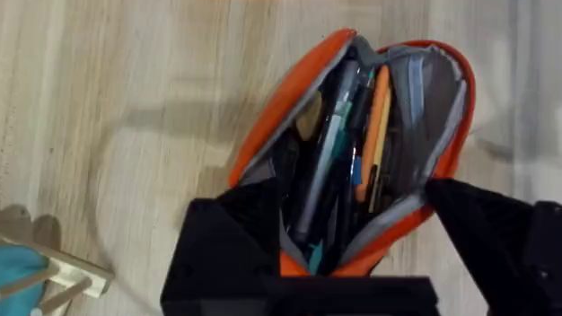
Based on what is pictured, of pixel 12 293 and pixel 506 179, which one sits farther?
pixel 506 179

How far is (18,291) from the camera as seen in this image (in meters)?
0.202

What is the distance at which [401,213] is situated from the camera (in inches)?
7.95

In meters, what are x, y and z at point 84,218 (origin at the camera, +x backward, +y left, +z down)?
(-0.263, 0.159, 0.049)

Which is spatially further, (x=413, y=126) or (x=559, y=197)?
(x=559, y=197)

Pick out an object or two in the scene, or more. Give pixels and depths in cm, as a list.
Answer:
- silver-grey pen (324,160): 24.4 cm

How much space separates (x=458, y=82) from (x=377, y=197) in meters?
0.099

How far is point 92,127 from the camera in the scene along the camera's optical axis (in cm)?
26.8

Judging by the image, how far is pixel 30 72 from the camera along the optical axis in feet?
0.876

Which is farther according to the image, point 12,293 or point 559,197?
point 559,197

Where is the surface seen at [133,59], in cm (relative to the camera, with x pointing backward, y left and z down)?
(-27.5, 12.4, -8.3)

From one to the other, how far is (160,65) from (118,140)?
7.2cm

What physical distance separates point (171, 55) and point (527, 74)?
0.326 m

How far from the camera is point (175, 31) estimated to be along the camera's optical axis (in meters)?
0.280

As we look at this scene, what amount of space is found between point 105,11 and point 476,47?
0.332 m

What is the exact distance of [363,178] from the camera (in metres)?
0.252

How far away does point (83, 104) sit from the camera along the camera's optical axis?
0.269 meters

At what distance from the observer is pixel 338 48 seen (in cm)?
21.6
